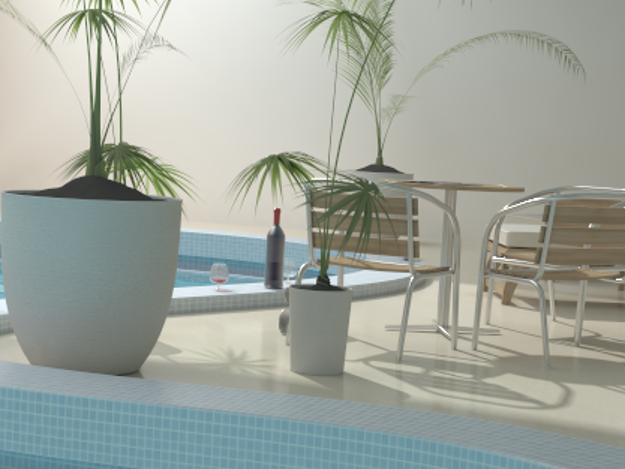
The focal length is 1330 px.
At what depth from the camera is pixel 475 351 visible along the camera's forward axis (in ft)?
19.2

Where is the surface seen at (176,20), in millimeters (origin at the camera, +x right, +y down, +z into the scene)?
(-1409, -2215, 13791)

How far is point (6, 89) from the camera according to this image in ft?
47.5

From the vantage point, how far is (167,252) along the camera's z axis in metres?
4.80

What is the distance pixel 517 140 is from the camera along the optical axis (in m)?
12.7

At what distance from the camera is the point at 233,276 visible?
36.2 ft

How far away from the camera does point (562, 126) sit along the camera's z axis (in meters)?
12.6

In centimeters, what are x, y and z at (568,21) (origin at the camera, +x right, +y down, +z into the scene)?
(241, -200, 1249)

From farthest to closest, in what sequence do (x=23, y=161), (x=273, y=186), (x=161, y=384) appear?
(x=23, y=161), (x=273, y=186), (x=161, y=384)

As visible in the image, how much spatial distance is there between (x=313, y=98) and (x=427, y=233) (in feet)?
5.85

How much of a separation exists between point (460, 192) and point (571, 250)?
7.29 metres

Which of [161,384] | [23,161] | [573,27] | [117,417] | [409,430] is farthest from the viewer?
[23,161]

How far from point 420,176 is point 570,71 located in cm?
175

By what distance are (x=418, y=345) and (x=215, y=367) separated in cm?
121

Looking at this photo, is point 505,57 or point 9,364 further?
point 505,57

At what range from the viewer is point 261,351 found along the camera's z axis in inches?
219

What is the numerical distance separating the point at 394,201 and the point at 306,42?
26.2 ft

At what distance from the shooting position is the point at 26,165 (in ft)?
47.4

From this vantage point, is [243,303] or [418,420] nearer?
[418,420]

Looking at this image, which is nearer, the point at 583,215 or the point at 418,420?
the point at 418,420

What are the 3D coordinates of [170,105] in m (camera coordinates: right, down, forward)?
(-1.48, -1.34, 13.86)

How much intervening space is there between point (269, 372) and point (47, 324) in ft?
2.91

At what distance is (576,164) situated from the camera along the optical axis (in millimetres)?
12527
